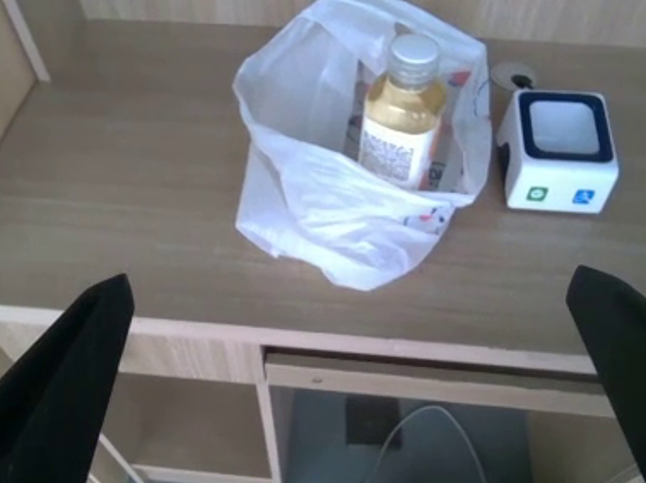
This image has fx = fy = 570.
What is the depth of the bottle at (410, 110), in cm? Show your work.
Physical size ~ 5.9 cm
Edge pixels: (367, 100), (440, 118)
Apparent size = sqrt((440 - 367)**2 + (118 - 100)**2) = 75 px
Distance = focal length * physical size / apparent size = 570 * 5.9 / 75 = 44.8 cm
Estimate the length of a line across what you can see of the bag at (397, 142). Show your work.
Physical size ~ 22.4 cm
Edge pixels: (252, 144), (491, 141)
Apparent size = sqrt((491 - 252)**2 + (144 - 141)**2) = 239 px
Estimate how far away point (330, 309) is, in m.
0.49
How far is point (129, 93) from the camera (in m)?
0.67
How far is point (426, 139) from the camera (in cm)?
45.1
